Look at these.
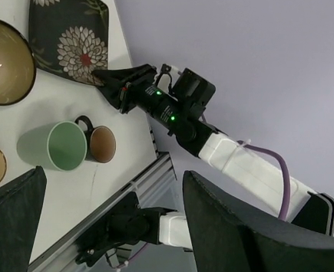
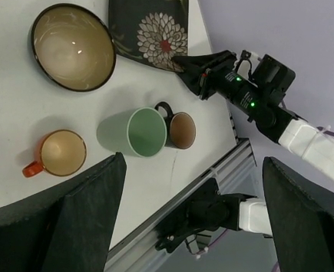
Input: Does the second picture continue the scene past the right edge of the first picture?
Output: No.
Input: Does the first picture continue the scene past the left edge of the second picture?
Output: No.
